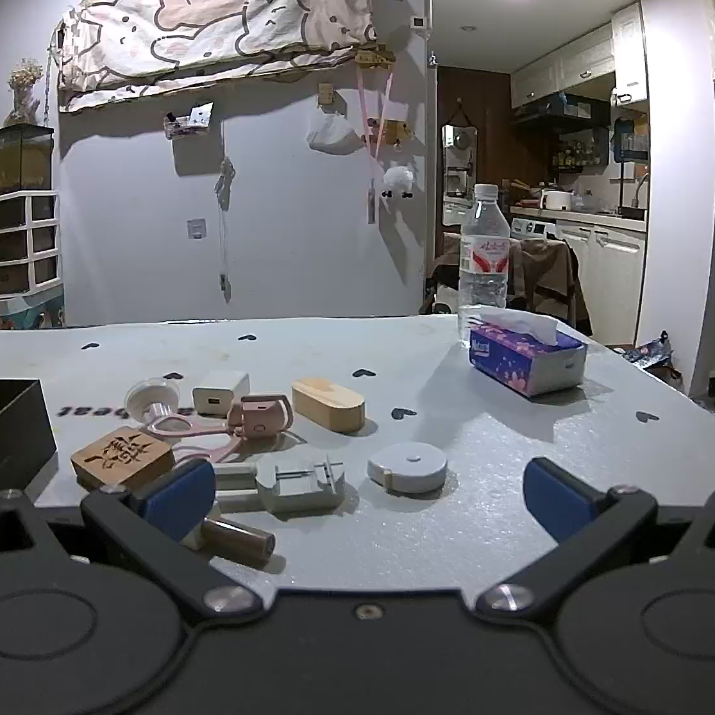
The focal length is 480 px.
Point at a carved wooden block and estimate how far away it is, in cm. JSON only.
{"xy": [122, 455], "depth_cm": 32.9}
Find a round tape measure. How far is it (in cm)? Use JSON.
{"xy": [406, 467], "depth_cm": 33.8}
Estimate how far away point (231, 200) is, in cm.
127.3
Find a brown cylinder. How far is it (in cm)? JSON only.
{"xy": [238, 540], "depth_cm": 25.9}
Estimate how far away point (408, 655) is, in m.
0.045
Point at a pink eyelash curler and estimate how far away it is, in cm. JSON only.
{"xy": [260, 419], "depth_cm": 39.4}
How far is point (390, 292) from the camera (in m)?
1.390
